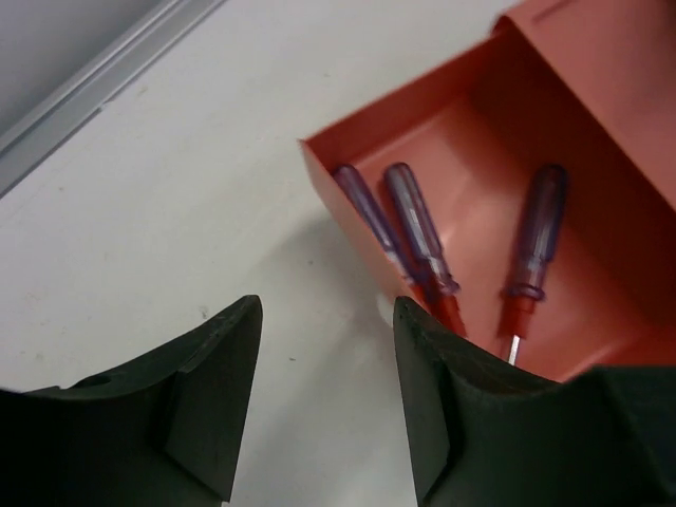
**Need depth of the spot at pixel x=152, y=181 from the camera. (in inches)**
12.7 inches.

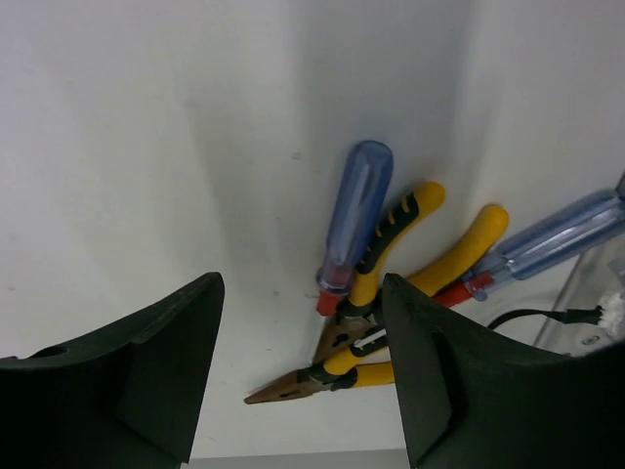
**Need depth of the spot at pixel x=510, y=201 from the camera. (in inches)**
7.1 inches.

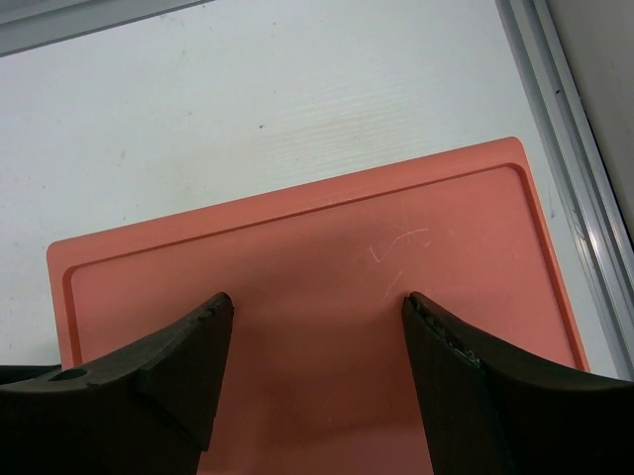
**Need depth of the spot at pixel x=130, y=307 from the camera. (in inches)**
6.1 inches.

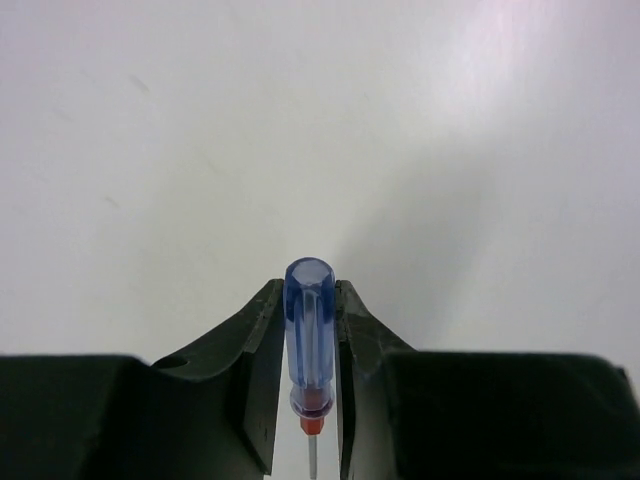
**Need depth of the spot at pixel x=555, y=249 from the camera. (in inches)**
9.6 inches.

